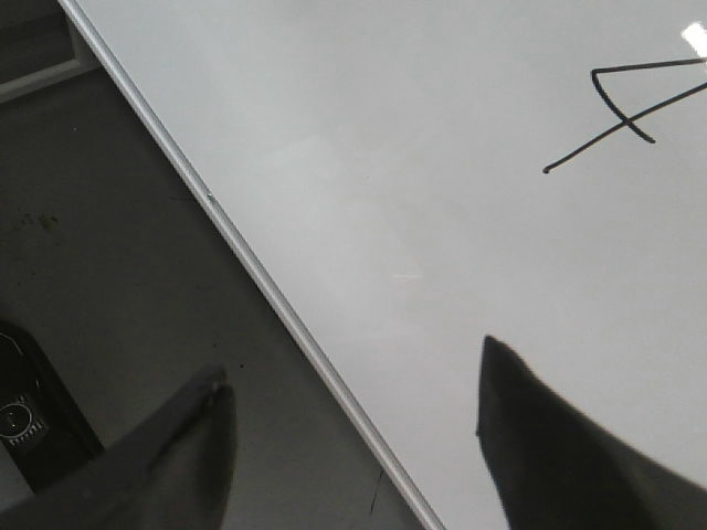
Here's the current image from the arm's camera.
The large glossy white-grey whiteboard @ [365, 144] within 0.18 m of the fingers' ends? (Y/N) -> N
